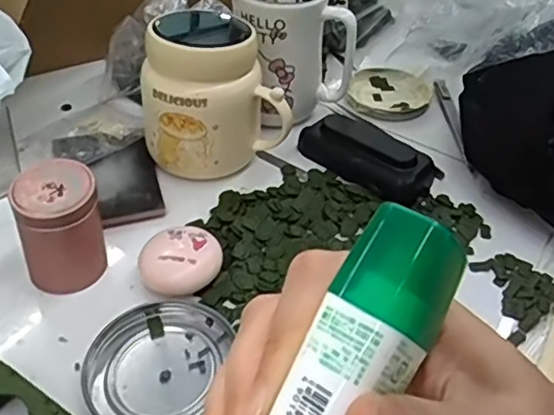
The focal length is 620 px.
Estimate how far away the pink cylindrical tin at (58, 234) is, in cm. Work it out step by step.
Edge pixels: (43, 160), (80, 291)
Actual size ≈ 8.0 cm
Size in the image = √((80 - 43)² + (291 - 160)²) = 136 px
Distance = focal length × actual size / size in the image = 620 × 8.0 / 136 = 36.5 cm
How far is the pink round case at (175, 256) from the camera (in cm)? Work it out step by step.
Edge pixels: (137, 261), (223, 260)
Actual size ≈ 5.3 cm
Size in the image = √((223 - 137)² + (261 - 260)²) = 86 px
Distance = focal length × actual size / size in the image = 620 × 5.3 / 86 = 38.2 cm
